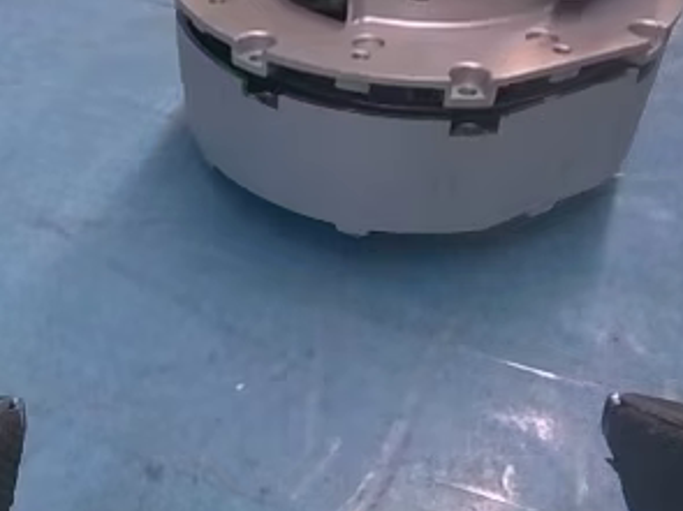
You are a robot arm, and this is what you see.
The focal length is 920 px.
Q: Quick one: depth of the housing at <422, 137>? Reply in plain English.
A: Seen from the camera, the housing at <422, 137> lies at a depth of 6.1 inches.
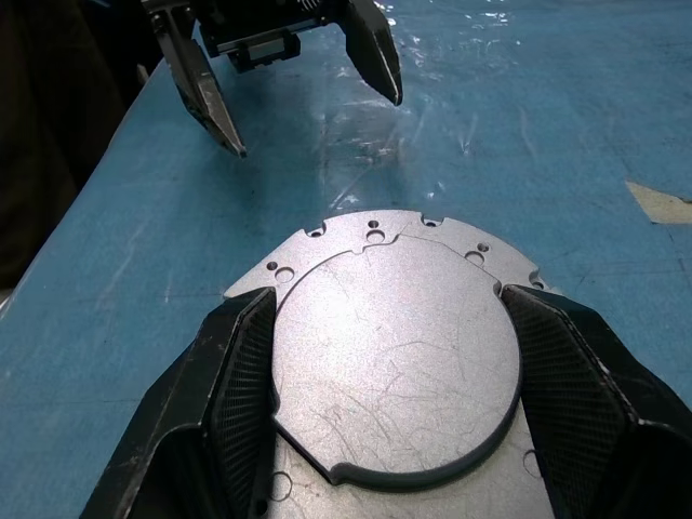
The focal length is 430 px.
Q: Quick one: depth of the closed lid at <394, 357>? Reply in plain English.
A: Seen from the camera, the closed lid at <394, 357> lies at a depth of 3.4 inches.
